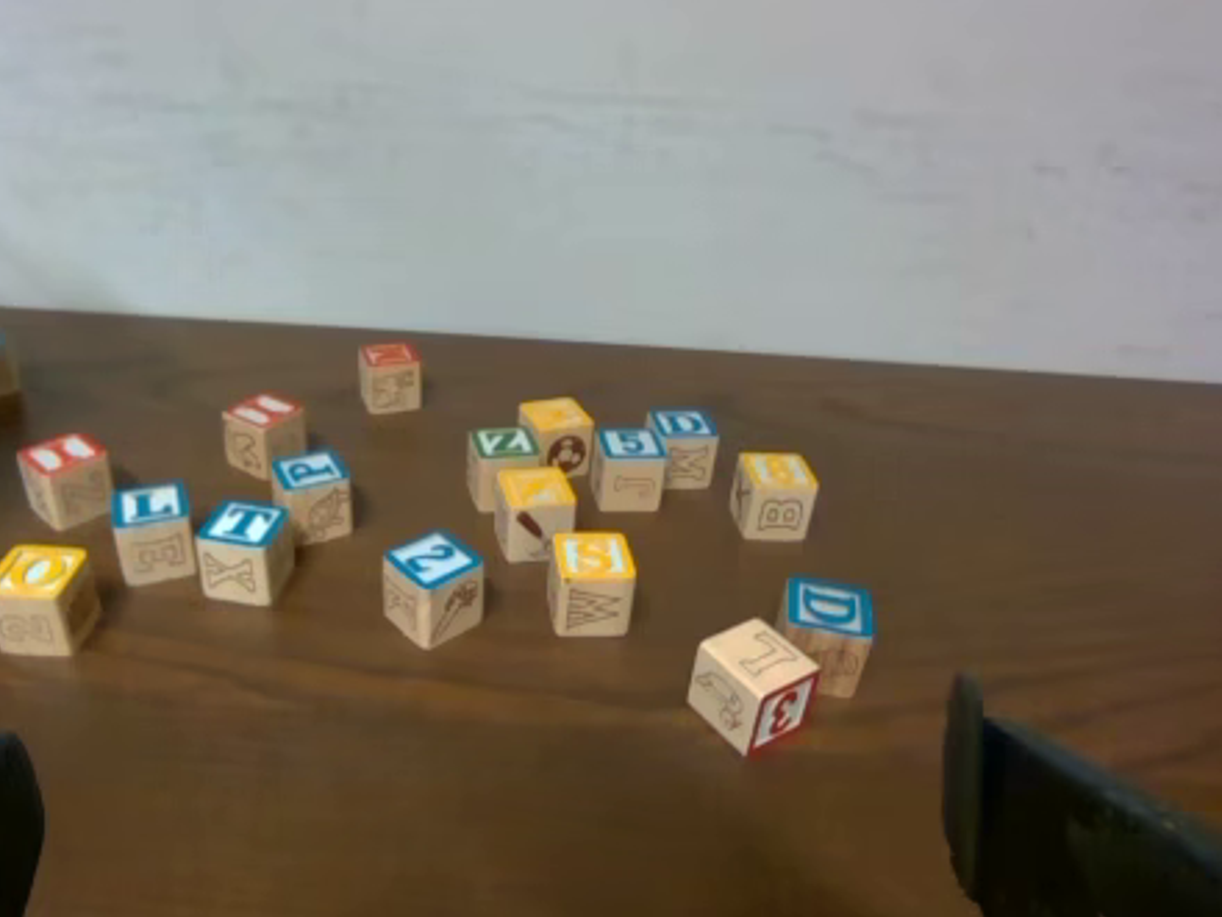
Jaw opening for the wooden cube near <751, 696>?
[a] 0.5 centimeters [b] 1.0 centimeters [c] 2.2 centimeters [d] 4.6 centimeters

[d] 4.6 centimeters

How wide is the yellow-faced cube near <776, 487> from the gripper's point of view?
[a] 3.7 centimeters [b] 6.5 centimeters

[a] 3.7 centimeters

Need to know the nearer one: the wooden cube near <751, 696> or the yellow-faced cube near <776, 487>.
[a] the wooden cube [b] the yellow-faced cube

[a] the wooden cube

